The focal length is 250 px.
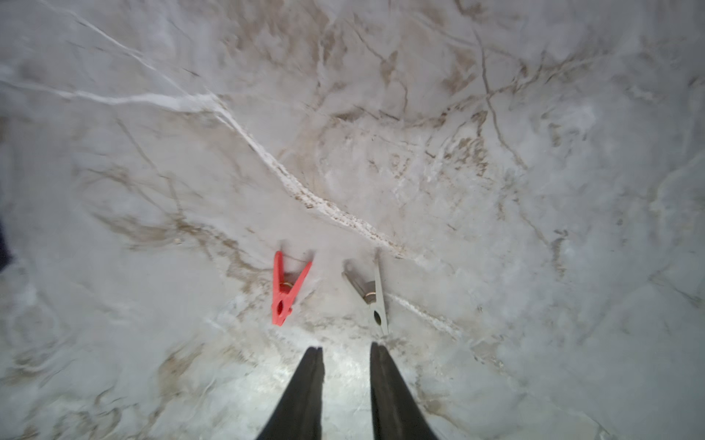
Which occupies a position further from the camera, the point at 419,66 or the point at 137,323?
the point at 137,323

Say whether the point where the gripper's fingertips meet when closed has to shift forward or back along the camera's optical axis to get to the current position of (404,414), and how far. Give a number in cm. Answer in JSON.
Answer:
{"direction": "back", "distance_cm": 3.3}

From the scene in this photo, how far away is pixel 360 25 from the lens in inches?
7.19

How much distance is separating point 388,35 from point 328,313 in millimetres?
206

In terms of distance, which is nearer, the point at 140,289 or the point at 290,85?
the point at 290,85

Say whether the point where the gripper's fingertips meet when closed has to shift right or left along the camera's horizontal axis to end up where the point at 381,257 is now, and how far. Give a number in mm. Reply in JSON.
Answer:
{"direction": "right", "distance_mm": 26}

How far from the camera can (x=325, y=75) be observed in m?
0.188

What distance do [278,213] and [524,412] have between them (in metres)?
0.249

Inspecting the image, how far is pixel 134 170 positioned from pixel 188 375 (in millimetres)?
177

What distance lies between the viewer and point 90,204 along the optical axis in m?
0.219

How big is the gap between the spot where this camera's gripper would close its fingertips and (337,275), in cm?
10.8

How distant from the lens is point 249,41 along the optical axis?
0.192 m

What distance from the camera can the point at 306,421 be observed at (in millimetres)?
67

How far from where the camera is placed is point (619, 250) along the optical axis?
180 mm

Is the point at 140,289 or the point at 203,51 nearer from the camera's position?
the point at 203,51

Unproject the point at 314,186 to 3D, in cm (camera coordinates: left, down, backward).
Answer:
(2.6, -2.4, -19.8)

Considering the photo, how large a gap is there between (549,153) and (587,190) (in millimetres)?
37

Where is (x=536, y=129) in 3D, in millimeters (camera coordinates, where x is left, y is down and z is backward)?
(-136, -60, -178)

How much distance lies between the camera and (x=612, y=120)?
17.2 centimetres

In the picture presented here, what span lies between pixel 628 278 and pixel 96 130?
0.438m

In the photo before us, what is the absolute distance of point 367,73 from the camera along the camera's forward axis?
7.30 inches

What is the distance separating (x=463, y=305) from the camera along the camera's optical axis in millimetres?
195

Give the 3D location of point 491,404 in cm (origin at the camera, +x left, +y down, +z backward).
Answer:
(-11.7, 14.2, -20.1)

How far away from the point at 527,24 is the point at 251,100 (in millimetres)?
207

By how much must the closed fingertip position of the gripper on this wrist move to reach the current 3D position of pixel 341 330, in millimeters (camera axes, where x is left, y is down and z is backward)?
(6, 37, -112)
